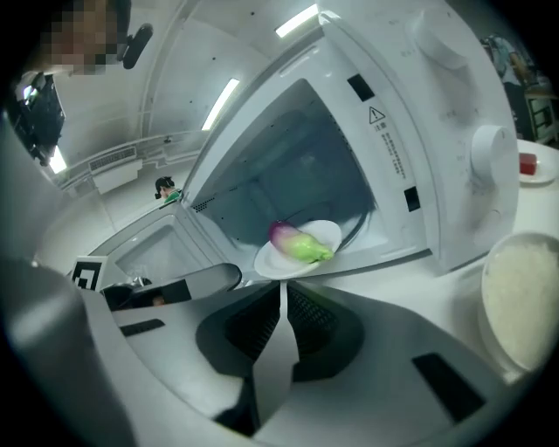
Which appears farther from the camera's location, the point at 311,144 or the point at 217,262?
the point at 311,144

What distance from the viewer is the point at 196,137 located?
105.76 inches

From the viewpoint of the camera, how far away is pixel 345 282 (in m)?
0.160

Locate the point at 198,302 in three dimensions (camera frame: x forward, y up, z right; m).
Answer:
(0.061, -0.048, -0.048)

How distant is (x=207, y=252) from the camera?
24.1cm

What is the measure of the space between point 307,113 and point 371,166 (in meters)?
0.145

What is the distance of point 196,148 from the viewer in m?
2.680

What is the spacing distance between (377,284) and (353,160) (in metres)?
0.280

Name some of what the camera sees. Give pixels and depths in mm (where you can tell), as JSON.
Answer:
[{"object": "purple-and-green vegetable", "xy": [298, 242], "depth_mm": 121}, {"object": "round white plate", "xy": [331, 230]}]

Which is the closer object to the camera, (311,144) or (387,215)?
(387,215)

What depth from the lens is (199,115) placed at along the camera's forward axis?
2295 millimetres

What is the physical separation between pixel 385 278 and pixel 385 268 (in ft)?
0.053

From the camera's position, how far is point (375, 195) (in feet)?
0.333

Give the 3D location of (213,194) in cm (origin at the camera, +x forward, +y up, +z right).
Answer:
(27.3, 5.6, -15.3)

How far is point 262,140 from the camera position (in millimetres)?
222

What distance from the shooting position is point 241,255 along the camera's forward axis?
291mm

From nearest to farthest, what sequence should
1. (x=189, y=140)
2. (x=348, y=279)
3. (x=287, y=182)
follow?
1. (x=348, y=279)
2. (x=287, y=182)
3. (x=189, y=140)

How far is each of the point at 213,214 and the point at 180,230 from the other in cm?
7.9
